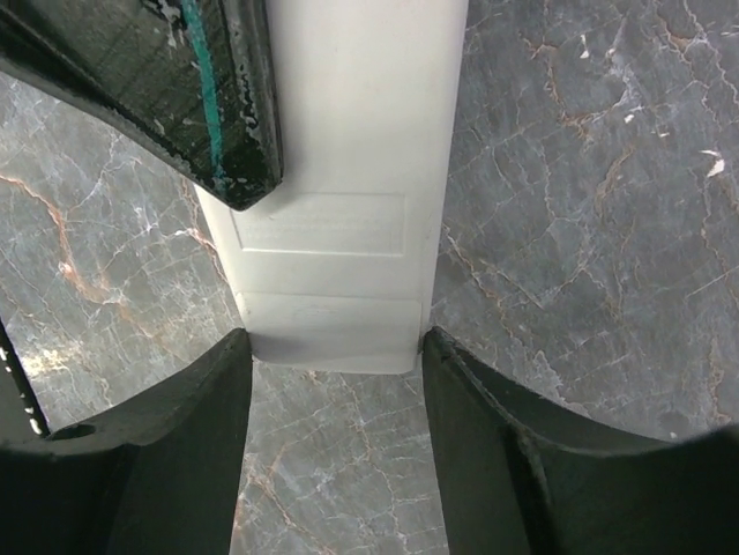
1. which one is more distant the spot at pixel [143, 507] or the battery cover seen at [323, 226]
the battery cover seen at [323, 226]
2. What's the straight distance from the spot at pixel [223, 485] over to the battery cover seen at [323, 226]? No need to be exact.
6 centimetres
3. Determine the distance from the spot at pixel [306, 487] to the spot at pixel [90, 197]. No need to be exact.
17 centimetres
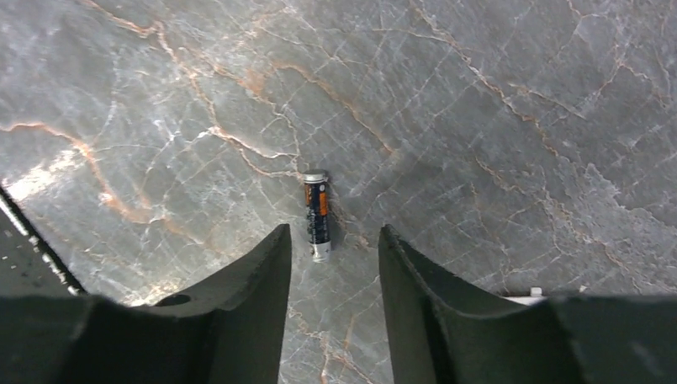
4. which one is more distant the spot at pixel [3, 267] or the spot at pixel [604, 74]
the spot at pixel [3, 267]
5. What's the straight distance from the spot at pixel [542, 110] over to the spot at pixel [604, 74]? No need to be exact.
3 centimetres
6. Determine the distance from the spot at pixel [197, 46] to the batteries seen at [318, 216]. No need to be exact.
9 centimetres
